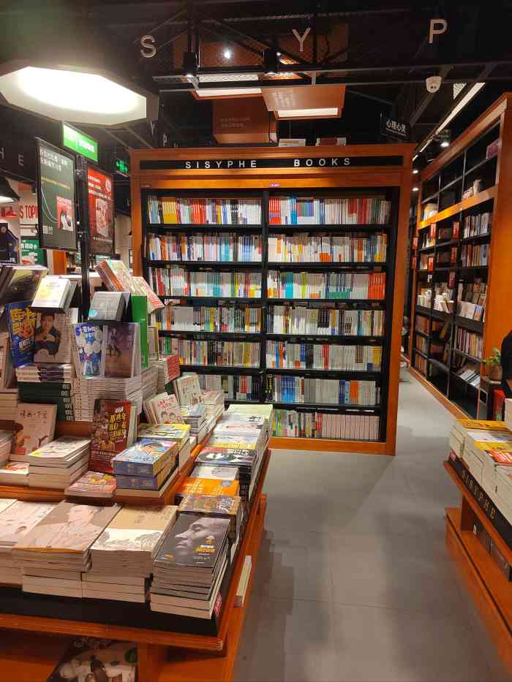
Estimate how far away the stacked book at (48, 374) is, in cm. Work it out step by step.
Edge pixels: (15, 372), (73, 373)
Real span ≈ 25.3 cm
Span in the image = √((73 − 15)² + (373 − 372)²) = 58 px
Focal length ≈ 450 px
Depth = focal length × real span ÷ span in the image = 450 × 25.3 ÷ 58 = 196.3 cm
